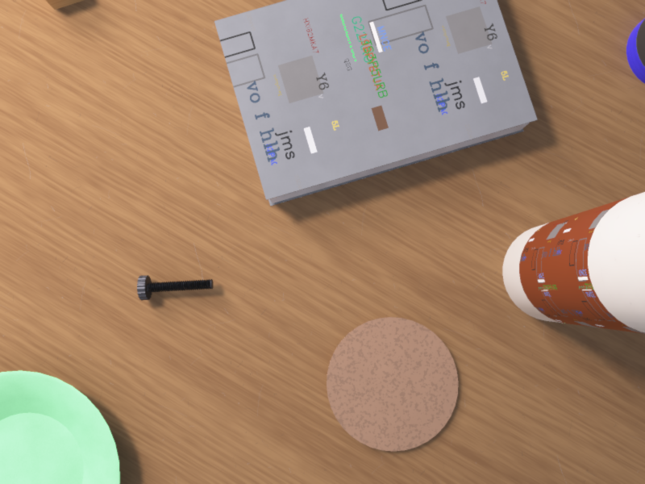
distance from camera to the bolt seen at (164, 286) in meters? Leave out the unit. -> 0.443
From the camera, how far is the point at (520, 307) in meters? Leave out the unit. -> 0.446
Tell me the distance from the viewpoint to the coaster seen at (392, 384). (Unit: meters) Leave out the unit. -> 0.442
